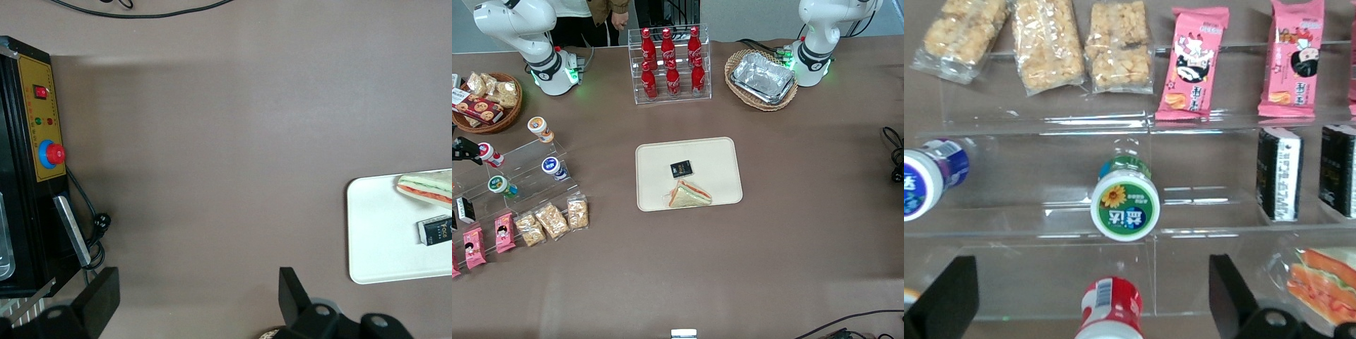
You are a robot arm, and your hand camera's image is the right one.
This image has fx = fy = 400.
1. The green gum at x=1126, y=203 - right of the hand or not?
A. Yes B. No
A
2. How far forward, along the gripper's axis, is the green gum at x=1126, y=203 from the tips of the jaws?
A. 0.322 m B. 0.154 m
B
